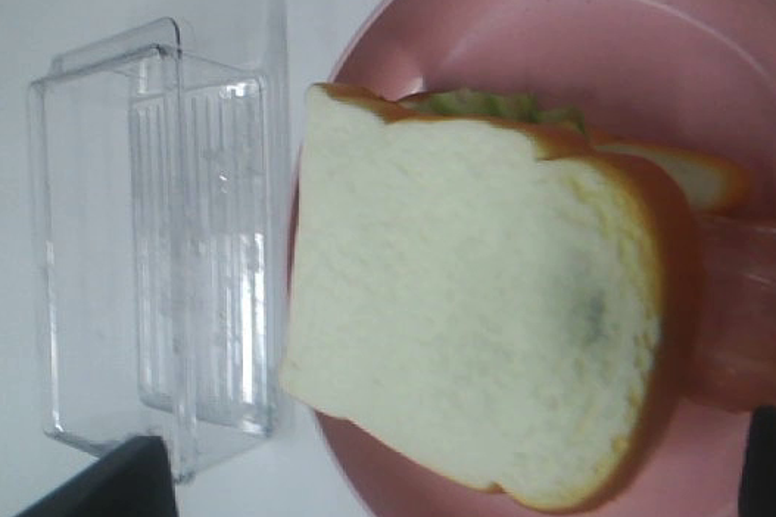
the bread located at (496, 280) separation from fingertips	3.1 inches
